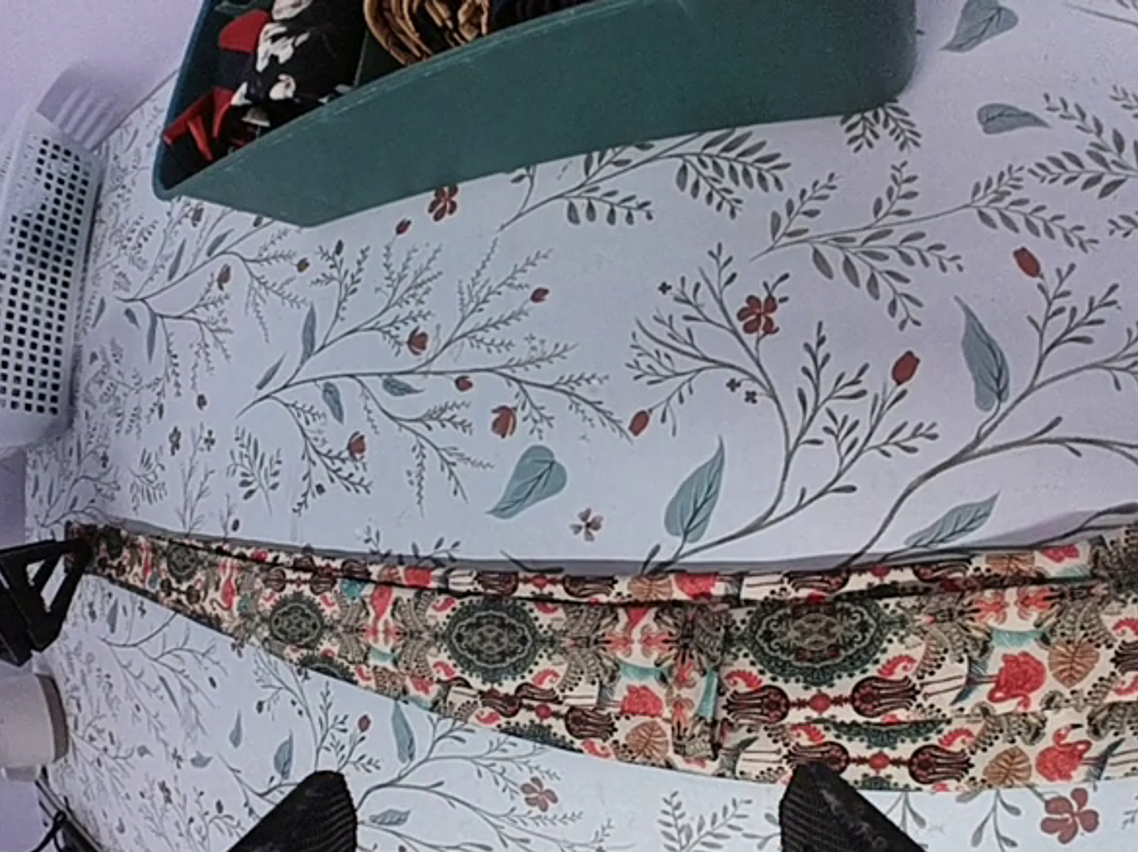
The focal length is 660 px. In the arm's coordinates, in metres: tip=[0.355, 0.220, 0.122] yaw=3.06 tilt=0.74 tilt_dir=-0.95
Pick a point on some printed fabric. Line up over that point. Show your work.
Printed fabric: at (1006, 668)
Going straight down, the gripper lands at: (748, 667)
Offset right in the image: about 0.074 m
Offset up in the image: about 0.000 m
Image right, in the arm's axes = (cos(yaw), sin(yaw)) = (cos(3.06), sin(3.06)) = (-0.997, 0.082)
Image up, in the arm's axes = (-sin(yaw), cos(yaw)) = (-0.082, -0.997)
Move = offset right * image right + offset up * image up = 0.074 * (-0.997, 0.082) + 0.000 * (-0.082, -0.997) = (-0.074, 0.006) m
Goal = tip + move = (0.355, 0.220) + (-0.074, 0.006) = (0.281, 0.226) m
Distance to move = sqrt((-0.074)^2 + 0.006^2) = 0.074 m
Lined up before the move (within 0.02 m)? 0.074 >= 0.02, so no
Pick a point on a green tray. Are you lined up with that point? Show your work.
Green tray: at (604, 72)
Going straight down, the gripper lands at: (748, 667)
Offset right in the image: about -0.014 m
Offset up in the image: about 0.165 m
Image right, in the arm's axes = (cos(yaw), sin(yaw)) = (cos(3.06), sin(3.06)) = (-0.997, 0.082)
Image up, in the arm's axes = (-sin(yaw), cos(yaw)) = (-0.082, -0.997)
Move = offset right * image right + offset up * image up = -0.014 * (-0.997, 0.082) + 0.165 * (-0.082, -0.997) = (0.000, -0.166) m
Goal = tip + move = (0.355, 0.220) + (0.000, -0.166) = (0.355, 0.054) m
Distance to move = sqrt(0.000^2 + (-0.166)^2) = 0.166 m
Lined up (within 0.02 m)? 0.166 >= 0.02, so no
